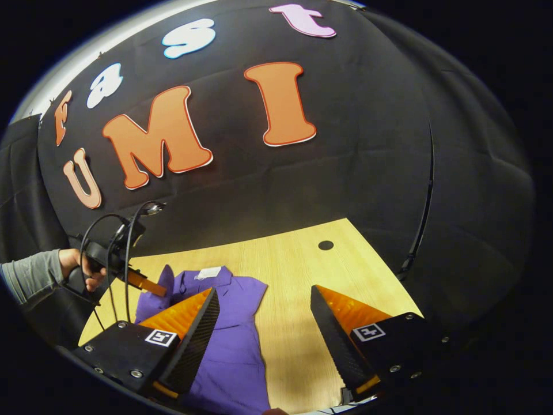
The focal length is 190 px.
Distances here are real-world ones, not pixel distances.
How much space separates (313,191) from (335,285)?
1.165ft

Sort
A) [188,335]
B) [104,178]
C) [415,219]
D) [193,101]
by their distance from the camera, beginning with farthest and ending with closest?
[415,219]
[104,178]
[193,101]
[188,335]

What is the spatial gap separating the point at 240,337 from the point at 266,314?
94 millimetres

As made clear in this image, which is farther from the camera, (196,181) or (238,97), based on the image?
(196,181)

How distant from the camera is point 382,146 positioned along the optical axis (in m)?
0.542

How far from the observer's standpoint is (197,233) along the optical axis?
681 millimetres

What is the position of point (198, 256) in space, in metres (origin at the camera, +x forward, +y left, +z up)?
(0.692, 0.318, -0.228)

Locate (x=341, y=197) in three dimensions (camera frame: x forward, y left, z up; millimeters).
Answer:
(659, -243, 43)

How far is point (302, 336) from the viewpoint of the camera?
299 mm

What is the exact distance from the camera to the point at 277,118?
0.464m

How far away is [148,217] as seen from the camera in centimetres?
60.5

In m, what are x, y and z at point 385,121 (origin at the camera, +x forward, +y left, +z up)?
(0.490, -0.382, 0.331)

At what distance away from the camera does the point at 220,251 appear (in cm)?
70.5

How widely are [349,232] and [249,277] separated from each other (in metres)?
0.394

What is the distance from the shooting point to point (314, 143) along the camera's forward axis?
1.727ft

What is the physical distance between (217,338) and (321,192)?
23.21 inches

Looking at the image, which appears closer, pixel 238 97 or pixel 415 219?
pixel 238 97

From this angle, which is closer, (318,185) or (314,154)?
(314,154)

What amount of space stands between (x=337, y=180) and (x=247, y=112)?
0.384 metres

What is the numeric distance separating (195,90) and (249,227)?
56.7 centimetres

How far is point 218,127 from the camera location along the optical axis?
0.458 m

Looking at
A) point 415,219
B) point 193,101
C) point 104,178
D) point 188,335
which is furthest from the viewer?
point 415,219

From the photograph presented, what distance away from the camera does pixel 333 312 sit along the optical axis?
9.8 centimetres
